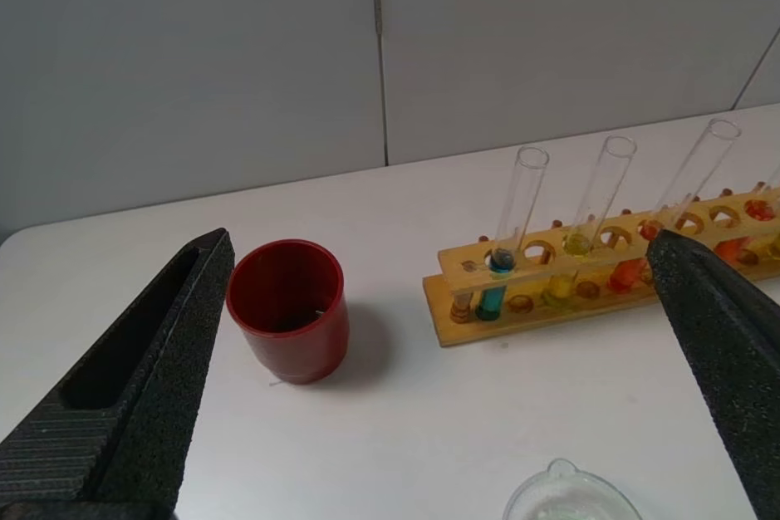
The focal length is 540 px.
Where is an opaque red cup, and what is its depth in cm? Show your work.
Position in the image: (286, 302)
Edge pixels: (259, 247), (333, 369)
Size in the image = sqrt((333 - 259)^2 + (369 - 247)^2) = 143 px
True size ≈ 11.0 cm
Depth = focal length * true size / size in the image = 540 * 11.0 / 143 = 41.5 cm
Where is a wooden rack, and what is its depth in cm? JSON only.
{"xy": [718, 218], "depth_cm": 42.0}
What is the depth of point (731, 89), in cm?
58.8
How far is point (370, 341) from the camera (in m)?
0.450
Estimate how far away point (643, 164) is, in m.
0.567
